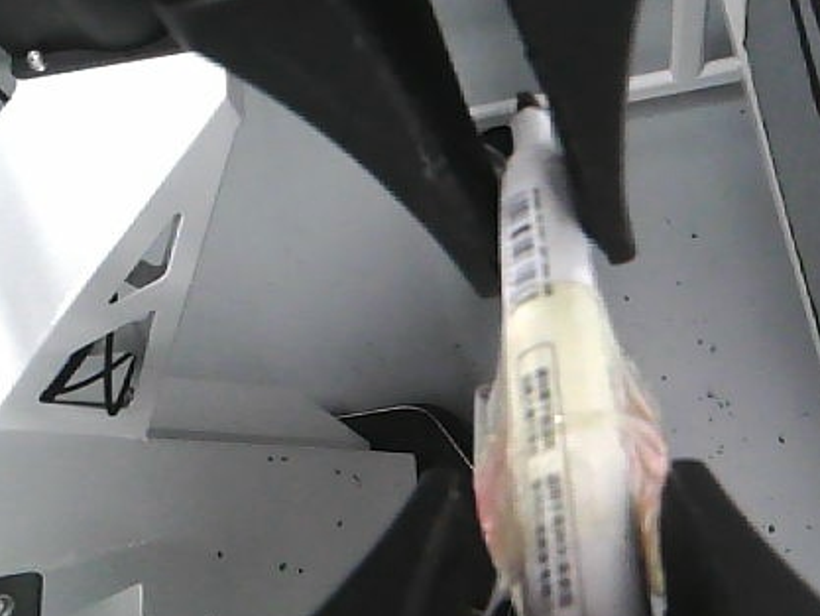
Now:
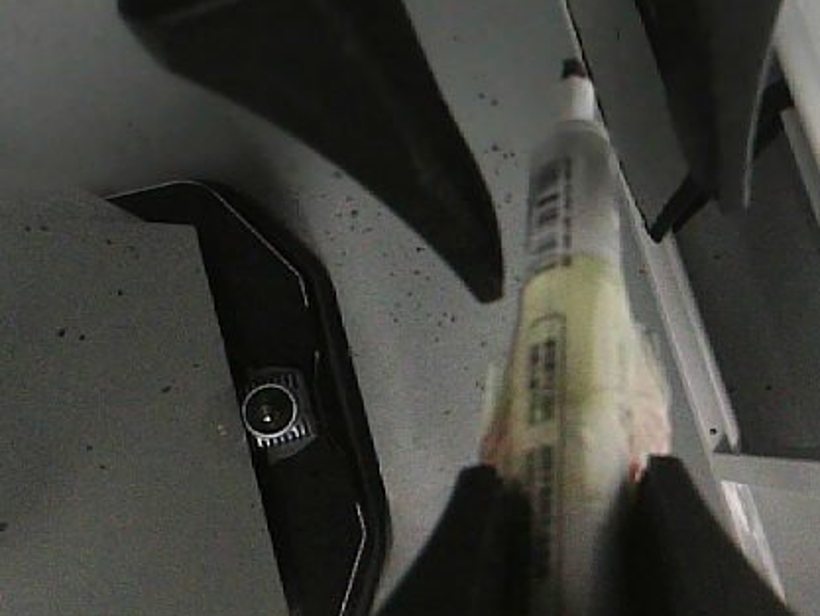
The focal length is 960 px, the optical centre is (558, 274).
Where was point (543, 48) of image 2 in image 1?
[766, 298]
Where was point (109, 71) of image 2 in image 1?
[358, 294]
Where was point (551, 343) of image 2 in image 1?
moved
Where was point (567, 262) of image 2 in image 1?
moved
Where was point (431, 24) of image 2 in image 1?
[656, 268]
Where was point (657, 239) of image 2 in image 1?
out of view
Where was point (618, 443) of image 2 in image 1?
moved
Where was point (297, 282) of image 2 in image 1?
hidden
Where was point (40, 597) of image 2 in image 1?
out of view
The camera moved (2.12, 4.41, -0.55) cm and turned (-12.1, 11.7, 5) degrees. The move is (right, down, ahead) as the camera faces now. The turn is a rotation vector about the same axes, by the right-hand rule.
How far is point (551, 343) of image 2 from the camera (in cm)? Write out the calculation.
Match in image 1: it moved, so can't triangulate
Estimated depth ≈ 12.4 cm
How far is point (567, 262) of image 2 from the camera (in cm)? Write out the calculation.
Match in image 1: it moved, so can't triangulate
Estimated depth ≈ 13.5 cm
